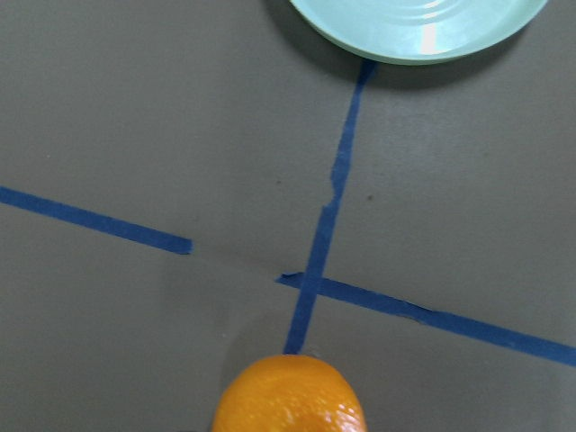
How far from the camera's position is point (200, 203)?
0.814ft

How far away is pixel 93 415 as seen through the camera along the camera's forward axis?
0.746 ft

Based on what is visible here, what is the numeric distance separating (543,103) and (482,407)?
18.0 centimetres

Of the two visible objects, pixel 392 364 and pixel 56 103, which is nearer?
pixel 392 364

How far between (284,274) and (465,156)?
0.13m

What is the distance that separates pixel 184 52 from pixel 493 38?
19.0cm

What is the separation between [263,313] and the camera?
0.23m

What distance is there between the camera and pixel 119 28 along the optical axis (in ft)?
0.90

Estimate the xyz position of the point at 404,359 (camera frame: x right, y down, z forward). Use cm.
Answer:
(6.3, 7.9, 22.7)

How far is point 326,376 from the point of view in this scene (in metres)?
0.19

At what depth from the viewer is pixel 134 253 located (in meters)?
0.24

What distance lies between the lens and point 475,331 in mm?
228

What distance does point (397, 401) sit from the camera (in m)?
0.22

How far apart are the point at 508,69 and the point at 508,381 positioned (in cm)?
18.3

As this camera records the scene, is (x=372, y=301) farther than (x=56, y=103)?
No

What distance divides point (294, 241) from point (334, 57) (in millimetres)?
120

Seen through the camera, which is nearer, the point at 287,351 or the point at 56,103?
the point at 287,351

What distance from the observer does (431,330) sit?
0.23 metres

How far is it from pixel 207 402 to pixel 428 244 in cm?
15.1

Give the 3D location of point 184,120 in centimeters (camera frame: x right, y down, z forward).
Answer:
(-6.5, -5.9, 25.9)

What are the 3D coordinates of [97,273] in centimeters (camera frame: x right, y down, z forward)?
(-11.1, 3.4, 24.2)
